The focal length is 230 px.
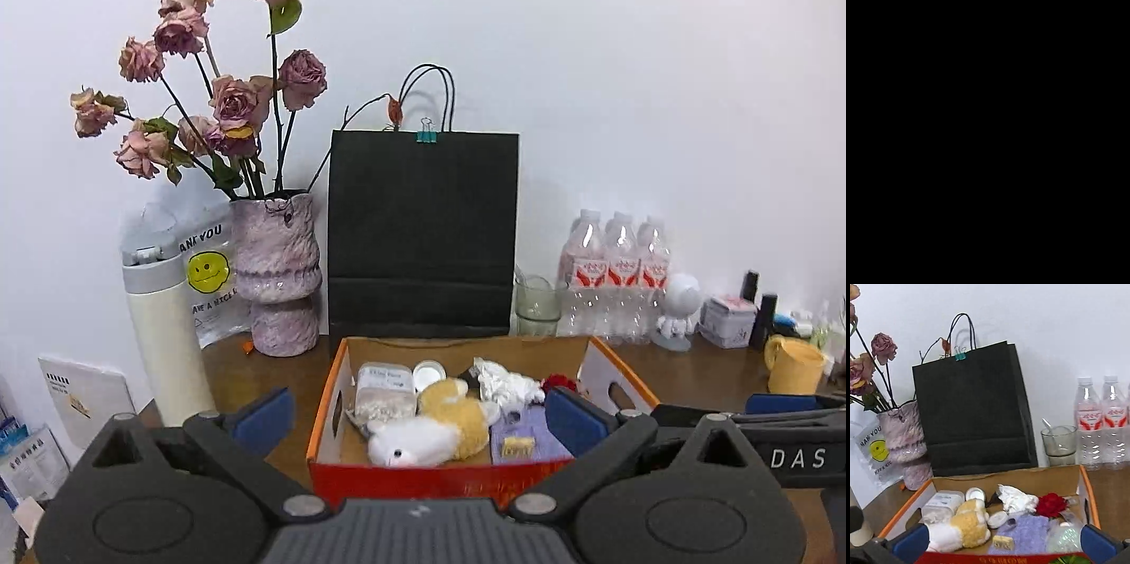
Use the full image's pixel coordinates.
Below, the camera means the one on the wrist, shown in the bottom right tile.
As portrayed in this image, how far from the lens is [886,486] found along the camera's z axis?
70.9 cm

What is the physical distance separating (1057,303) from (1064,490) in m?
0.428

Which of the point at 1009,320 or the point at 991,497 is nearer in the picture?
the point at 991,497

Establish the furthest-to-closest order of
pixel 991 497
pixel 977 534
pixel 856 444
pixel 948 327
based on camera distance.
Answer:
pixel 856 444
pixel 948 327
pixel 991 497
pixel 977 534

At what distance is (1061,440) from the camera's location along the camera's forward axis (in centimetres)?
50.4

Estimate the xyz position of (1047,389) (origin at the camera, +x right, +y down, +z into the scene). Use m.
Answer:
(0.139, -0.089, 0.558)

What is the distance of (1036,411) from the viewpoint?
58.0 cm

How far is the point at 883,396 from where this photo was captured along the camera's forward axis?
0.602 m

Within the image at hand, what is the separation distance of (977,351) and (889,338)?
0.198 m

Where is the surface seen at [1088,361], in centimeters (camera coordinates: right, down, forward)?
(22.8, -15.8, 50.8)

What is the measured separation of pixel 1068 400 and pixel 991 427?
0.205 meters

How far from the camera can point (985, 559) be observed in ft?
0.796

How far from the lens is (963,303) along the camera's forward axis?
552mm

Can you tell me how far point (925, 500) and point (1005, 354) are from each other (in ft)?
1.111

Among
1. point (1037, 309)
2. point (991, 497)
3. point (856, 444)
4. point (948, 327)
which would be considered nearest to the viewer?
point (991, 497)

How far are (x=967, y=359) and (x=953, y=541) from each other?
14.42 inches

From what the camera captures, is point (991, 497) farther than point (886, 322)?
No

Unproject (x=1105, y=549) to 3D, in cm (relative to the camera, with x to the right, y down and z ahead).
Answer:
(5.4, 5.6, 8.7)

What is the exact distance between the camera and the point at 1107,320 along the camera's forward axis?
46.6cm

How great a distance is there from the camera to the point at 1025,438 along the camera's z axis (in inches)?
18.93

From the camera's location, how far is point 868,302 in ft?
2.032

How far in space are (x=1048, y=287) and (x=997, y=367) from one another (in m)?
0.250

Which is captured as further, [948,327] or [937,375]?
[948,327]
